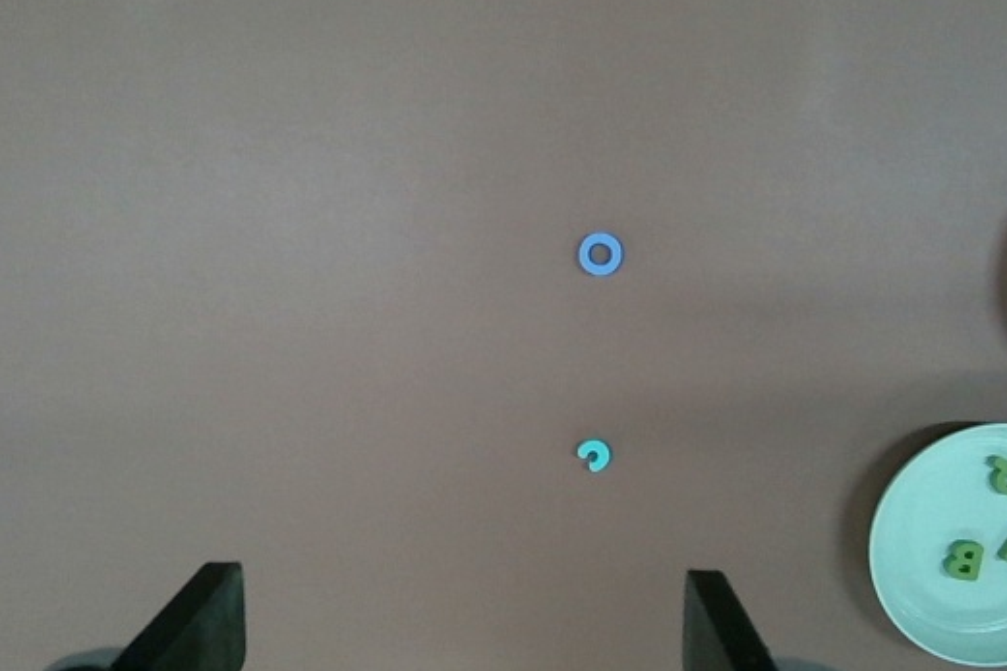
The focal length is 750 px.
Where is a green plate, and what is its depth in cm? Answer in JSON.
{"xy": [1006, 615], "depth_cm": 60.8}
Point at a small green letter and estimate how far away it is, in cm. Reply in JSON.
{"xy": [963, 557], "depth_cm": 59.8}
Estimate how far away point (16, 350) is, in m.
0.598
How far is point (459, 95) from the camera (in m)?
0.575
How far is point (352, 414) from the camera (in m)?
0.601
